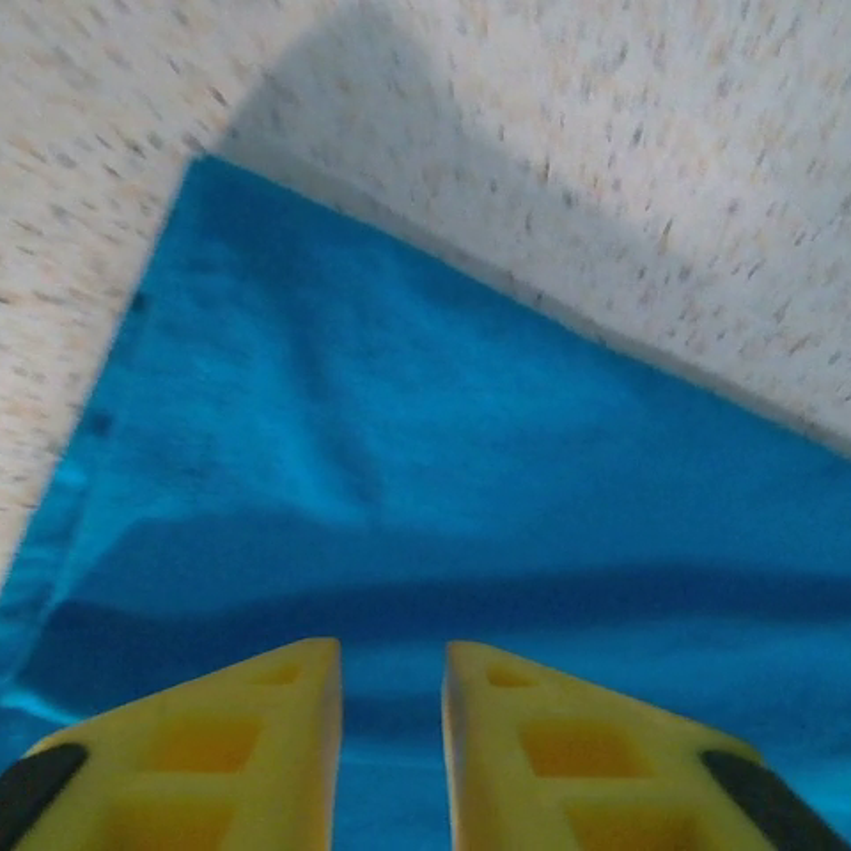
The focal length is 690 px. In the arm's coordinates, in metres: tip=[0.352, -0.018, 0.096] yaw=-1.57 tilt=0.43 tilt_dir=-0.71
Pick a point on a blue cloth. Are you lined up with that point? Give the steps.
Blue cloth: at (332, 442)
Where the gripper would land: (300, 521)
Offset right in the image ≈ 0.008 m
Offset up in the image ≈ 0.019 m
Image right, in the arm's axes = (cos(yaw), sin(yaw)) = (cos(-1.57), sin(-1.57)) = (0.001, -1.000)
Image up, in the arm's axes = (-sin(yaw), cos(yaw)) = (1.000, 0.001)
Move = offset right × image right + offset up × image up = 0.008 × (0.001, -1.000) + 0.019 × (1.000, 0.001) = (0.019, -0.008) m
Goal = tip + move = (0.352, -0.018) + (0.019, -0.008) = (0.371, -0.026) m
Length of the move = √(0.019² + (-0.008)²) = 0.021 m
Lined up (within 0.02 m)? 0.021 ≥ 0.02, so no
